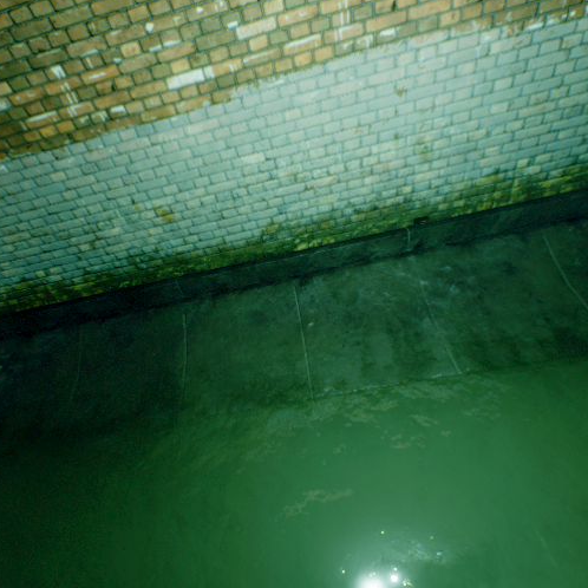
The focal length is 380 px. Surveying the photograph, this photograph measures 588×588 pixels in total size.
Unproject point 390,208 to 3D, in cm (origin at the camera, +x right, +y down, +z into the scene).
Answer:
(95, -85, 389)

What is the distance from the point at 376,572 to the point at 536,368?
2093 mm

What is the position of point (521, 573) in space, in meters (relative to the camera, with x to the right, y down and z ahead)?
(1.33, 1.65, 2.29)

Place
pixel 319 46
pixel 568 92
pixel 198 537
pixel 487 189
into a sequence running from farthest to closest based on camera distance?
pixel 487 189, pixel 568 92, pixel 319 46, pixel 198 537

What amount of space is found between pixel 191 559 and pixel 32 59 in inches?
152

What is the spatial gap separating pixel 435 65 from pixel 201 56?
1.83 meters

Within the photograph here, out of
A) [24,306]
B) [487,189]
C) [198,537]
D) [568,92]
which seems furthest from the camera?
[24,306]

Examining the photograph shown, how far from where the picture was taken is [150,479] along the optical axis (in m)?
3.12

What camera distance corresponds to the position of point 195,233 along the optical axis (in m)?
3.85

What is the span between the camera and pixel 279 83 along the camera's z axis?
308 cm

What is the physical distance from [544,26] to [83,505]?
5.28 m

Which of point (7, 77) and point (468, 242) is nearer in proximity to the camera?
point (7, 77)

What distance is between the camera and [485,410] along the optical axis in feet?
10.2

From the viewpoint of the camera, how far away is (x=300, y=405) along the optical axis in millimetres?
3387

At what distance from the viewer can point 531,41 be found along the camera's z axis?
310 cm

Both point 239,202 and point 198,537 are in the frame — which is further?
point 239,202

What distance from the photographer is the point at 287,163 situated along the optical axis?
3.50m

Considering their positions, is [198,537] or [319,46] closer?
[198,537]

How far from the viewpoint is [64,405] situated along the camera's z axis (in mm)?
3746

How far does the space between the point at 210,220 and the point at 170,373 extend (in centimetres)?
162

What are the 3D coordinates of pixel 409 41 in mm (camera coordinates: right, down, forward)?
(860, -1909, 3002)

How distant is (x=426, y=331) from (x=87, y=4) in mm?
3710

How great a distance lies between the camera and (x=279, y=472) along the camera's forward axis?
298 centimetres
